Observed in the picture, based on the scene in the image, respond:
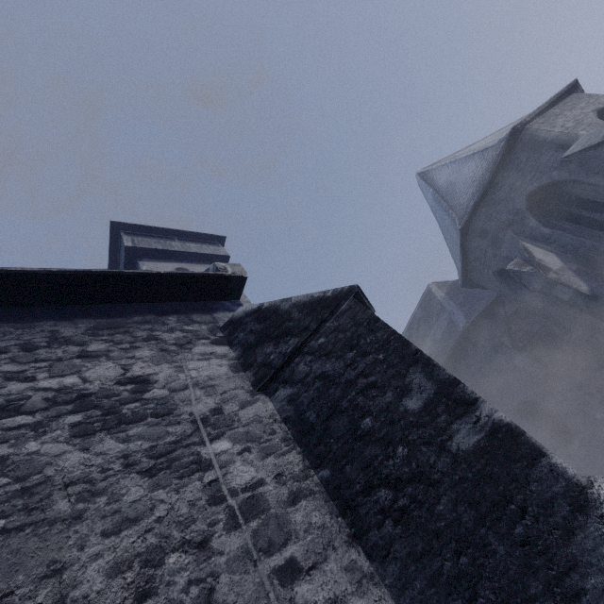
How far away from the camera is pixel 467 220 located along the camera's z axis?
30.8 feet

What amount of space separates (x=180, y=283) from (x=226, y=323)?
952 millimetres

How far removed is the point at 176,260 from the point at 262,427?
9838 mm

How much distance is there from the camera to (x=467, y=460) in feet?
7.62

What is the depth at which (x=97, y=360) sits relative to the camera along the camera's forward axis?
330 cm

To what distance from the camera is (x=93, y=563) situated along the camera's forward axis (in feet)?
6.21

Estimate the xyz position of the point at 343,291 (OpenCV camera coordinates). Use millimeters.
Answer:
(490, -130, 3605)

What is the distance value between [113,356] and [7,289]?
4.83 ft

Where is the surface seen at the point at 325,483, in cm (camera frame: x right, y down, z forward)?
(21, 168, 279)

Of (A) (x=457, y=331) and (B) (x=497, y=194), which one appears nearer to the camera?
(B) (x=497, y=194)

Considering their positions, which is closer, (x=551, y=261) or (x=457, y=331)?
(x=551, y=261)

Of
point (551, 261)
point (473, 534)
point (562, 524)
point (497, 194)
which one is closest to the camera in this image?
point (562, 524)

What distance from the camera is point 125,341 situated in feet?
12.1

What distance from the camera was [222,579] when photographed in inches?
78.9

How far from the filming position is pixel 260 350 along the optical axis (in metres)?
3.82

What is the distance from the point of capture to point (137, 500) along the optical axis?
7.41 feet

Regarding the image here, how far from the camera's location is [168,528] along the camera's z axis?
2166 mm

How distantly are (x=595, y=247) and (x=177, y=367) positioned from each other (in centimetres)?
941

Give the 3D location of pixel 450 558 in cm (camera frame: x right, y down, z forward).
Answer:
(105, 181, 213)

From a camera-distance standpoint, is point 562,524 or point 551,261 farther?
point 551,261

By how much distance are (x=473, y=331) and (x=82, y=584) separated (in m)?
14.9

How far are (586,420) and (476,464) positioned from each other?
40.8 ft

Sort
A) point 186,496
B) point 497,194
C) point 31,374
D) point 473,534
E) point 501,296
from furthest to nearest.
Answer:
point 501,296, point 497,194, point 31,374, point 186,496, point 473,534
